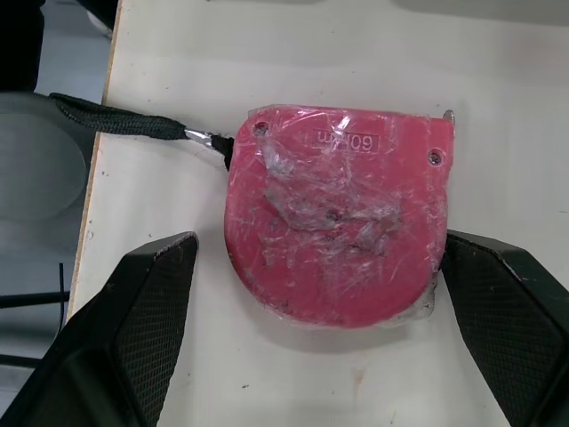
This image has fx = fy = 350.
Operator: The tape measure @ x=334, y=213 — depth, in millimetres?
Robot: 81 mm
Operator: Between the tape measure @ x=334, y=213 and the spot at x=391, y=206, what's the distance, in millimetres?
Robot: 14 mm
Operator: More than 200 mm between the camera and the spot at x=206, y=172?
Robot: no
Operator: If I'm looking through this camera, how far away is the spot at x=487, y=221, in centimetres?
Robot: 10.0 cm
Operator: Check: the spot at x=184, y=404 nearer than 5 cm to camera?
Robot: no
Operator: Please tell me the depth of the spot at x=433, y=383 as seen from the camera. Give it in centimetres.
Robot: 9.5 cm
